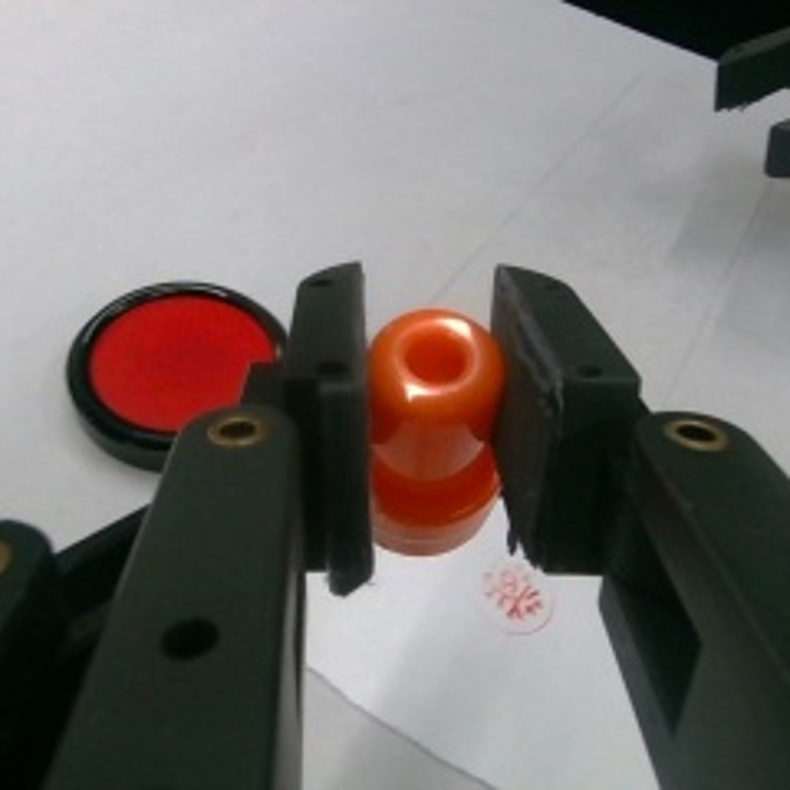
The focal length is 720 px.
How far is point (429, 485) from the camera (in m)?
0.106
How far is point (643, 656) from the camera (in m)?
0.075
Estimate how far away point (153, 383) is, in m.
0.212
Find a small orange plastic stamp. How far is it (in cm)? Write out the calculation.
Pixel: (432, 353)
Edge pixels: (436, 311), (436, 551)
Apparent size = 551 − 311 = 240 px
Real size ≈ 3.7 cm
Depth = focal length × real size ÷ apparent size = 720 × 3.7 ÷ 240 = 11.1 cm
